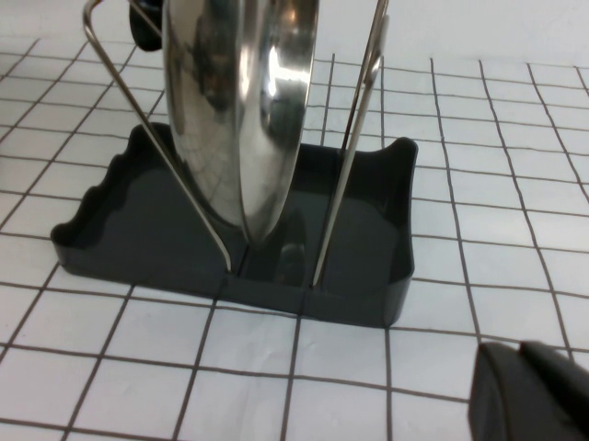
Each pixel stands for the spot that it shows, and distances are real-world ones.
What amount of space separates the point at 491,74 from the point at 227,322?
40.9 centimetres

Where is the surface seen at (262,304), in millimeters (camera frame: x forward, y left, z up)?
(329, 14, -46)

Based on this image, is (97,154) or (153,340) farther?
(97,154)

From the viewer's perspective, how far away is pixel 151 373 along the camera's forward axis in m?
0.297

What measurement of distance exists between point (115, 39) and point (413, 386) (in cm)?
45.7

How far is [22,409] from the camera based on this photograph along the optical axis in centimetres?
27.8

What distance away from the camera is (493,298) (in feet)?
1.162

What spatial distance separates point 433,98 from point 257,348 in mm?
331

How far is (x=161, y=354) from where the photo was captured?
305 mm

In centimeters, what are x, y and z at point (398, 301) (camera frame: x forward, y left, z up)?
(31.9, -6.5, -4.3)

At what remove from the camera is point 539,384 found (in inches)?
3.54

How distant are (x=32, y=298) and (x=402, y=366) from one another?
220mm

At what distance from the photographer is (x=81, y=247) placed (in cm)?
36.2

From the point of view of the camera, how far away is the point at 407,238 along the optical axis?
362mm

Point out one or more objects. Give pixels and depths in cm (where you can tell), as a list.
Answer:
- checked cloth (479,148): 47.6 cm
- rack (368,277): 35.8 cm
- pot lid (241,110)

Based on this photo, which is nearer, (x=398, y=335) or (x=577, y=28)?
(x=398, y=335)

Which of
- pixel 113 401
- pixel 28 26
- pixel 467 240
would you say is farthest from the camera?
pixel 28 26

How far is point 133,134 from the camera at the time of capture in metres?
0.433
